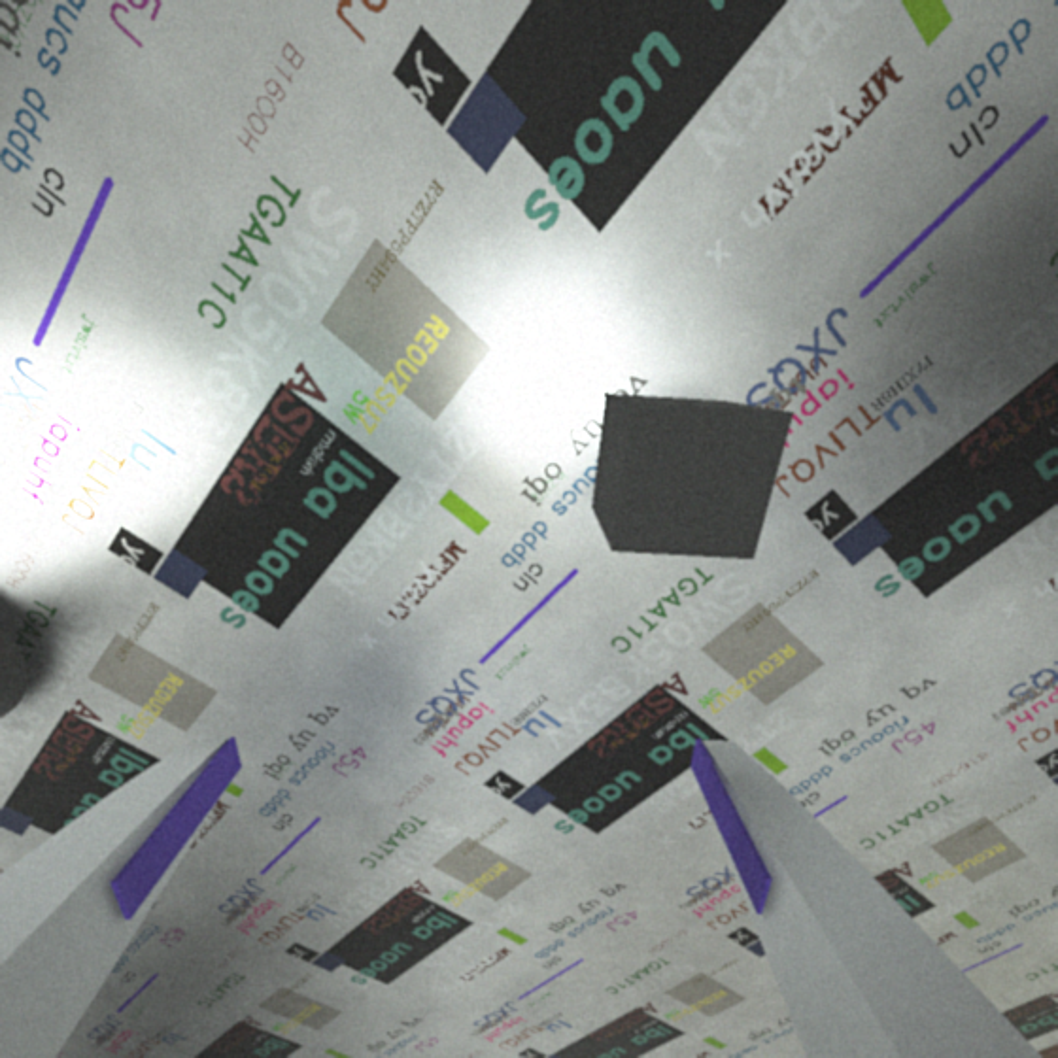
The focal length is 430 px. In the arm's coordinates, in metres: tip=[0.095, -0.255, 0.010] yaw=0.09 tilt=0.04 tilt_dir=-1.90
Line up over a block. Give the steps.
Block: at (686, 475)
Spot straight below the gripper: (497, 570)
Gap right in the image ≈ 0.059 m
Gap up in the image ≈ 0.056 m
Image right, in the arm's axes = (cos(yaw), sin(yaw)) = (cos(0.09), sin(0.09)) = (0.996, 0.090)
Image up, in the arm's axes = (-sin(yaw), cos(yaw)) = (-0.090, 0.996)
Move = gap right × image right + gap up × image up = 0.059 × (0.996, 0.090) + 0.056 × (-0.090, 0.996) = (0.054, 0.061) m
Goal = tip + move = (0.095, -0.255) + (0.054, 0.061) = (0.149, -0.194) m
Length of the move = √(0.054² + 0.061²) = 0.081 m
Already lined up (within 0.02 m)? 0.081 ≥ 0.02, so no
